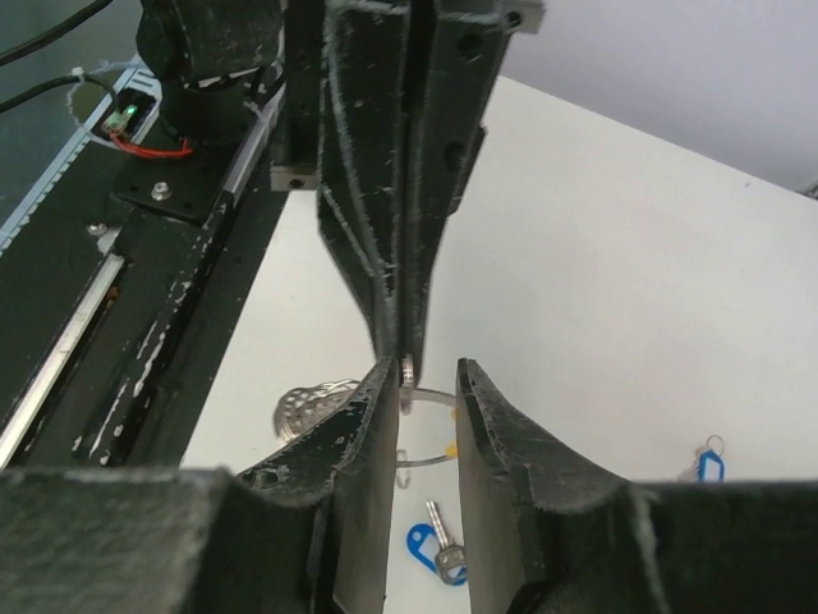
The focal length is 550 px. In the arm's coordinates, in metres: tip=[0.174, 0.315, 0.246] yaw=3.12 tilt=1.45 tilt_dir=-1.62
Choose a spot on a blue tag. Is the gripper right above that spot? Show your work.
Blue tag: pixel (422, 531)
Where the gripper would land: (322, 526)
Offset right in the image ≈ 0.066 m
Offset up in the image ≈ 0.000 m
Image right, in the arm's axes = (cos(yaw), sin(yaw)) = (cos(3.12), sin(3.12)) = (-1.000, 0.022)
Image up, in the arm's axes = (-sin(yaw), cos(yaw)) = (-0.022, -1.000)
Move = offset right × image right + offset up × image up = 0.066 × (-1.000, 0.022) + 0.000 × (-0.022, -1.000) = (-0.066, 0.001) m
New position = tip + move = (0.174, 0.315) + (-0.066, 0.001) = (0.108, 0.316) m
Distance to move = √((-0.066)² + 0.001²) = 0.066 m
Lined up (within 0.02 m)? 0.066 ≥ 0.02, so no
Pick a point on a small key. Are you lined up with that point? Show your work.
Small key: pixel (445, 568)
Where the gripper would land: (322, 526)
Offset right in the image ≈ 0.081 m
Offset up in the image ≈ -0.021 m
Image right, in the arm's axes = (cos(yaw), sin(yaw)) = (cos(3.12), sin(3.12)) = (-1.000, 0.022)
Image up, in the arm's axes = (-sin(yaw), cos(yaw)) = (-0.022, -1.000)
Move = offset right × image right + offset up × image up = 0.081 × (-1.000, 0.022) + (-0.021) × (-0.022, -1.000) = (-0.081, 0.023) m
New position = tip + move = (0.174, 0.315) + (-0.081, 0.023) = (0.093, 0.338) m
Distance to move = √((-0.081)² + 0.023²) = 0.084 m
Lined up (within 0.02 m)? 0.084 ≥ 0.02, so no
